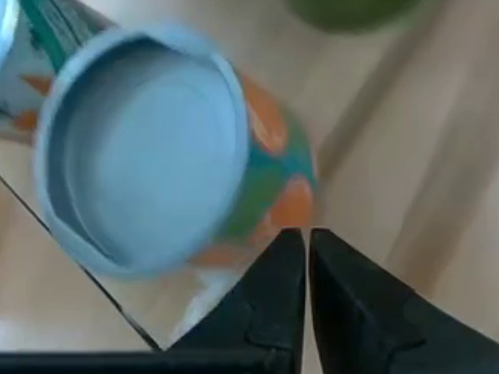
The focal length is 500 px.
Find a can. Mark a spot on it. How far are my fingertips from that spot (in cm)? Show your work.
Where the fingertips would meet: at (306, 250), depth ≈ 11.0 cm
Can: at (176, 176), depth ≈ 14.1 cm
Forward = object depth − fingertip depth = 14.1 − 11.0 = 3.1 cm
Right of the fingertips ≈ -3.4 cm
Down from the fingertips ≈ -1.5 cm
Distance = √(forward² + right² + down²) = √(3.1² + (-3.4)² + (-1.5)²) = 4.8 cm
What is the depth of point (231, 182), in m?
0.133
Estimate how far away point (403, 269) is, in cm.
20.2
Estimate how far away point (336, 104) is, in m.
0.224
